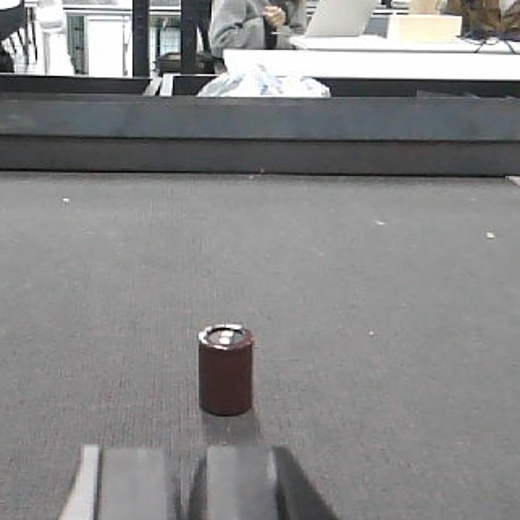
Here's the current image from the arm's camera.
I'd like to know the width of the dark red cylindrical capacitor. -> approximately 2.8 cm
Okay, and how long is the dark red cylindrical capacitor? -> approximately 4.8 cm
